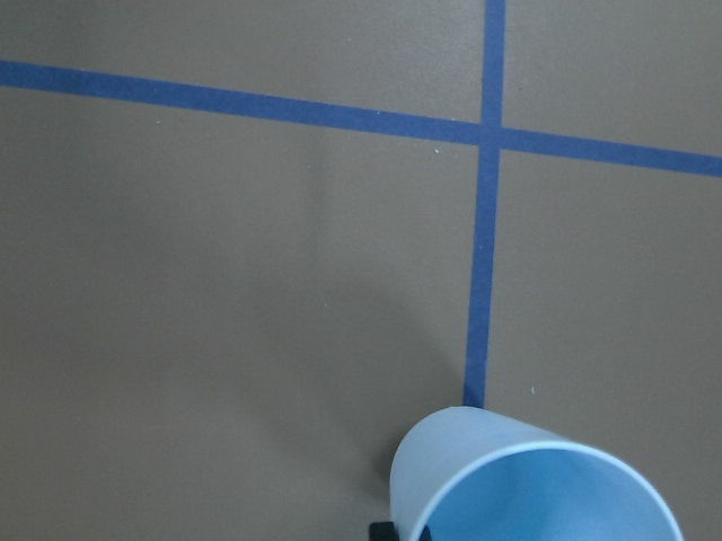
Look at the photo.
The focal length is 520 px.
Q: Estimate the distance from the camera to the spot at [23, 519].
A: 7.8 inches
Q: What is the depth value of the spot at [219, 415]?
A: 8.4 inches
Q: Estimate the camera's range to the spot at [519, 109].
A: 9.4 inches
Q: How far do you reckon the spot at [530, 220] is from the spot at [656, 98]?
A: 3.5 inches
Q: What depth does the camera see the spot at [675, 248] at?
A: 9.8 inches
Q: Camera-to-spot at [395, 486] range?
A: 7.9 inches
